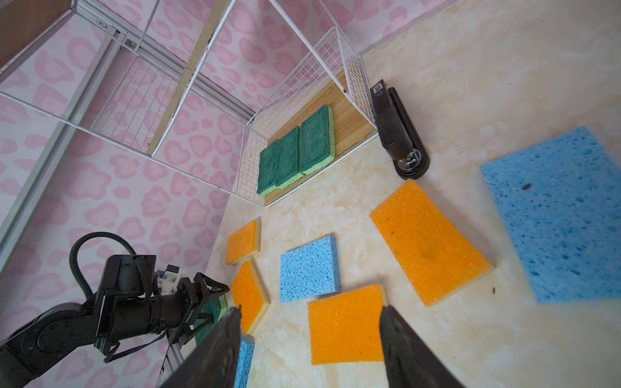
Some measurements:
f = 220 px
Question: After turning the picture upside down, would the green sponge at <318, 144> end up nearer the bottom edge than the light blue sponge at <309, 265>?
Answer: yes

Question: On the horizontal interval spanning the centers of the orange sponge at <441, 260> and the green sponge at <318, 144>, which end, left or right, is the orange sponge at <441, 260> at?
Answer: right

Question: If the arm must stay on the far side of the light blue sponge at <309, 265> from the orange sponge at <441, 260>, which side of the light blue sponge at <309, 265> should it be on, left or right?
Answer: left

